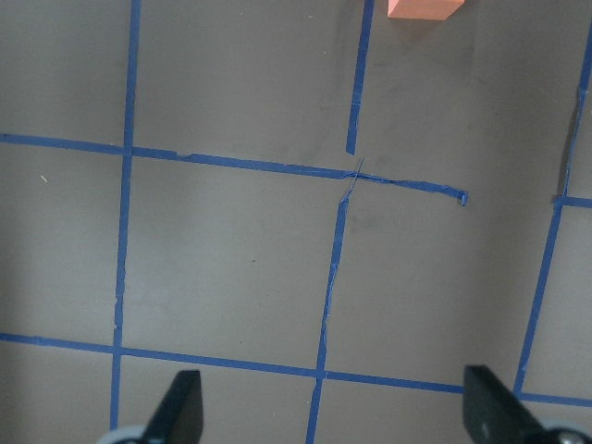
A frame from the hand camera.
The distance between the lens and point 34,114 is 46.7 cm.
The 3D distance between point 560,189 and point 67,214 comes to 54.7 cm.
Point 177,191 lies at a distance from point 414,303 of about 29.8 cm.
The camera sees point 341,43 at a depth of 44.7 cm.
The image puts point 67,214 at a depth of 48.4 cm.
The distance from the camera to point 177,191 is 47.7 cm.
